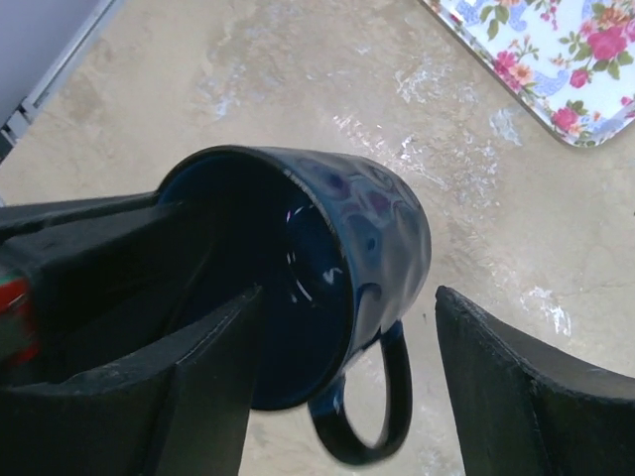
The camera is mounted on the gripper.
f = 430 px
Range to the spot at 580,387? Answer in a sentence.
By my estimate, the spot at 580,387 is 62 mm from the camera.
what depth is the spot at 112,96 at
Answer in a sentence.
By my estimate, the spot at 112,96 is 451 mm from the camera.
The spot at 184,383: more than 58 mm from the lens or not?
Yes.
What distance separates the spot at 275,100 from the camera? Answer in a sentence.
Measured from the camera, the spot at 275,100 is 394 mm away.
quick q: the spot at 88,378 under 100 mm from the cam?
Yes.
Determine whether the spot at 593,393 is positioned at a distance of less than 38 mm from the camera.
No.
What is the true 3D distance from the spot at 275,100 to the spot at 112,96? Answer in a sentence.
The spot at 275,100 and the spot at 112,96 are 178 mm apart.
What's the camera's distance to the spot at 409,149? Answer in a sentence.
The spot at 409,149 lies at roughly 357 mm from the camera.
